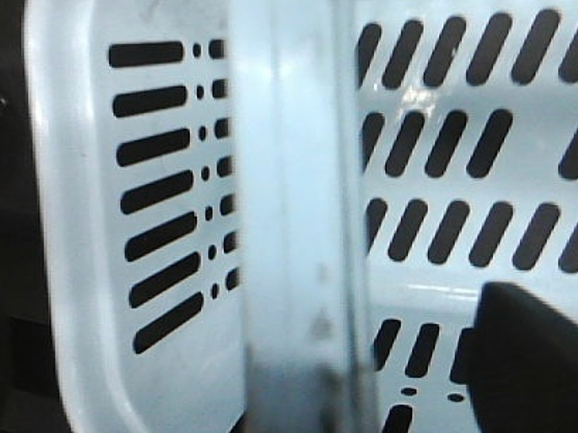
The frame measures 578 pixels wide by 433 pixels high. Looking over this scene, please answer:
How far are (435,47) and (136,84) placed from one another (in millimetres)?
133

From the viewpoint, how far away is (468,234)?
310 millimetres

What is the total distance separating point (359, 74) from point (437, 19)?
0.039m

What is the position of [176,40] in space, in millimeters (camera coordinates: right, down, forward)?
(-40, -63, 246)

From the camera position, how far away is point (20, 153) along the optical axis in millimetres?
410

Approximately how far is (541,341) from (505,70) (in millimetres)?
214

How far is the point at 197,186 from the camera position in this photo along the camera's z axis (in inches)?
10.51

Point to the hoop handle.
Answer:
(288,132)

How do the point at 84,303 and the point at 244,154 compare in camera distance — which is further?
the point at 84,303

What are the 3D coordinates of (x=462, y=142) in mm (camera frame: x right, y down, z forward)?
(73, -32, 302)

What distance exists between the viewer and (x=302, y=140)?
0.273 feet

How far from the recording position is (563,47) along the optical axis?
28.1 cm

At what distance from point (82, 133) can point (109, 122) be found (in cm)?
1.1

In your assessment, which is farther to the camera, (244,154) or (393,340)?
(393,340)

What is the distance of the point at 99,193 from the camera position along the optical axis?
21.9 cm

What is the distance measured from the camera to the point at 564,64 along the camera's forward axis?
282mm

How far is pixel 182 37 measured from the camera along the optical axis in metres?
0.249

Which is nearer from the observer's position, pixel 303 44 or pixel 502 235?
pixel 303 44
